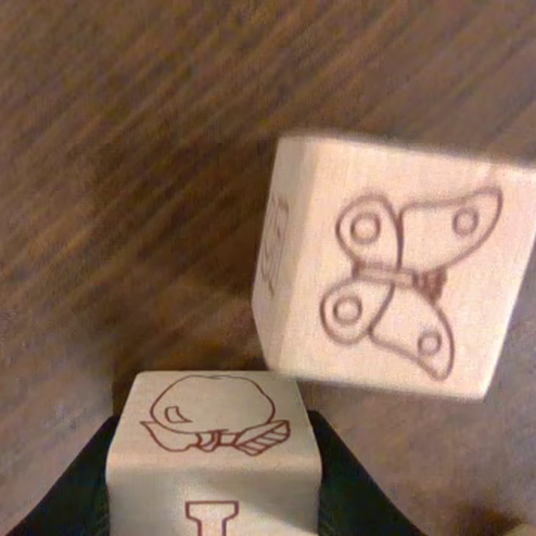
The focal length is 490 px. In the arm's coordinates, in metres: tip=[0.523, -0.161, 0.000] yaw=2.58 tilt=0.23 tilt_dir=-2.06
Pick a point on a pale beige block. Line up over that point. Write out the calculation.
Pale beige block: pixel (212, 445)
Spot straight below the gripper: (215, 440)
Gap right in the image: about 0.000 m
Gap up in the image: about 0.013 m
Image right, in the arm's axes = (cos(yaw), sin(yaw)) = (cos(2.58), sin(2.58)) = (-0.846, 0.533)
Image up, in the arm's axes = (-sin(yaw), cos(yaw)) = (-0.533, -0.846)
Move = gap right * image right + gap up * image up = 0.000 * (-0.846, 0.533) + 0.013 * (-0.533, -0.846) = (-0.007, -0.011) m
Target = tip + move = (0.523, -0.161) + (-0.007, -0.011) = (0.516, -0.172) m
Distance to move = sqrt((-0.007)^2 + (-0.011)^2) = 0.013 m
Lined up before the move (within 0.02 m)? 0.013 < 0.02, so yes
